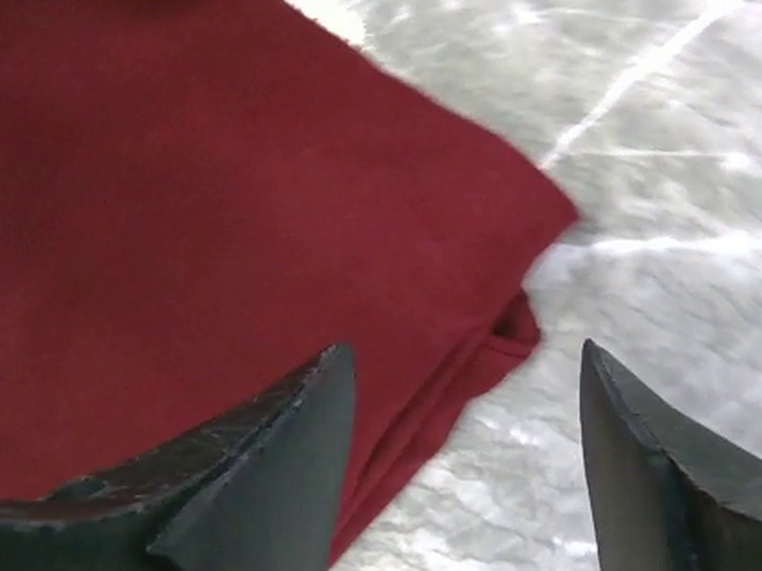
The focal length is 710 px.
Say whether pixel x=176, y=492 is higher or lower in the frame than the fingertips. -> lower
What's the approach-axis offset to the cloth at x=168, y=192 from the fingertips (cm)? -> 7.2
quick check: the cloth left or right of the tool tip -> left
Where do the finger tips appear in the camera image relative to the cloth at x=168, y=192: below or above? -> below
